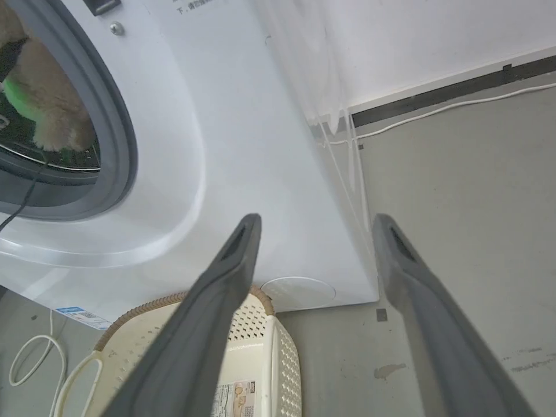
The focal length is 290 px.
Prompt: How far away from the viewer does the plush laundry at pixel x=50, y=98 sit?
Response: 13.3 inches

Prompt: how far away is the washing machine at pixel x=241, y=144 from the camera in this shot
Response: 9.2 inches

Prompt: How far into the scene is the basket at pixel x=264, y=348, counting from the camera?
Response: 12.4 inches

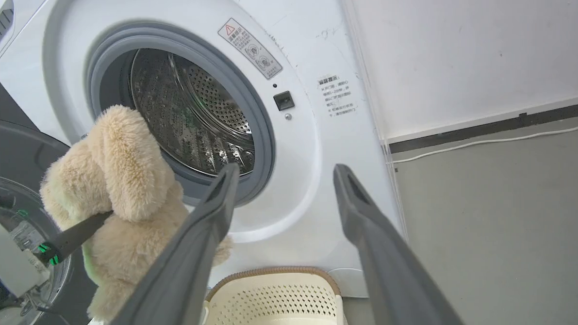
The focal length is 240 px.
Prompt: How far away from the viewer does the drum at pixel x=193, y=116 sit?
Response: 18.3 inches

Prompt: how far away is the plush laundry at pixel x=120, y=179 from the camera in this shot
Response: 9.3 inches

Prompt: How far into the scene is point x=362, y=172, counting from the camera?
Response: 12.4 inches

